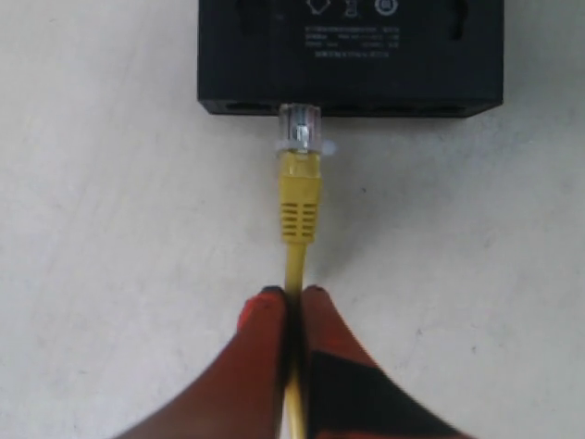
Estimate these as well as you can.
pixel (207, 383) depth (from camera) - 74 millimeters
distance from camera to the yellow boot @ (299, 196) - 116 millimeters
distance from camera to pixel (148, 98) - 140 millimeters
